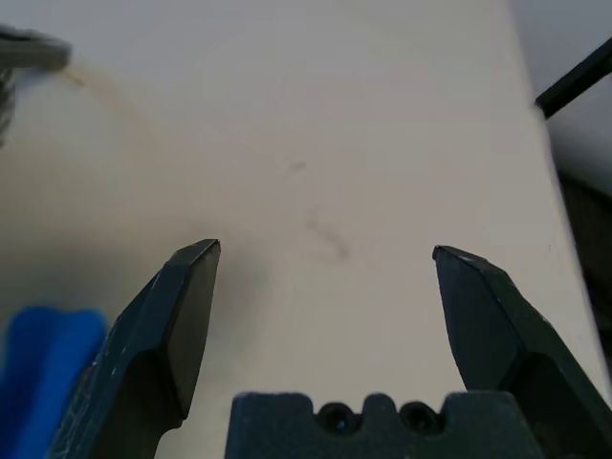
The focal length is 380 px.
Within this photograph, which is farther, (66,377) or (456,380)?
(456,380)

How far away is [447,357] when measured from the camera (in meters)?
0.224

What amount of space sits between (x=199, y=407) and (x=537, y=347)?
143 millimetres

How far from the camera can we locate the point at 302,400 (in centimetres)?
6.5

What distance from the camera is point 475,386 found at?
91 mm

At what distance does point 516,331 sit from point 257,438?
57 mm

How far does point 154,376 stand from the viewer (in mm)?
72

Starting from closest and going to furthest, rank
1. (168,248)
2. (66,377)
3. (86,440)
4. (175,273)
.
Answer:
(86,440), (175,273), (66,377), (168,248)

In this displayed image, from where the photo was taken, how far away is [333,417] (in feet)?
0.217

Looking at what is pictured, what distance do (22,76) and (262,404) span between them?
8.97 inches

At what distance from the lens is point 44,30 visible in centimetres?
21.9

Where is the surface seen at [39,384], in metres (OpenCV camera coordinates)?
(-0.093, 0.056, 0.133)

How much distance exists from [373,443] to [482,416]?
0.020 metres

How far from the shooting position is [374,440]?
0.058 meters

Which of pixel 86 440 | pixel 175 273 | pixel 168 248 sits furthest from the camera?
pixel 168 248

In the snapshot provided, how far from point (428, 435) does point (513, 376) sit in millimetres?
30

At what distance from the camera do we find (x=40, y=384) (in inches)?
5.24

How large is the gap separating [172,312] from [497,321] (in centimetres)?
7.1

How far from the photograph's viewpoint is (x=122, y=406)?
61 millimetres

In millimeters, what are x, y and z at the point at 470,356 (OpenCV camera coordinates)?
(44, 33, 95)

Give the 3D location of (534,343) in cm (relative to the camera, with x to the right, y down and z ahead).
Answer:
(4.8, 2.4, 7.6)

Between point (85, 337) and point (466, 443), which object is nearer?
point (466, 443)
